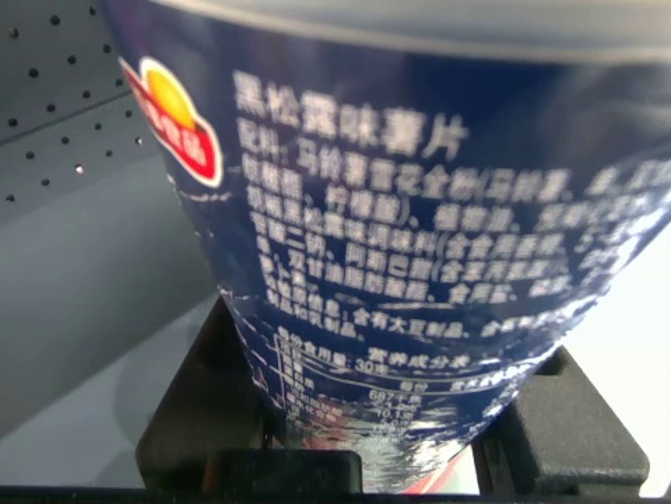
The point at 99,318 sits 26.9 centimeters from the camera.
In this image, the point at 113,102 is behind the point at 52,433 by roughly 10.0 centimeters.
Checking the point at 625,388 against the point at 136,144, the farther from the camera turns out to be the point at 625,388.
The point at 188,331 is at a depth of 27.0 centimeters.
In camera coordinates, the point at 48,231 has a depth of 30.6 centimeters.
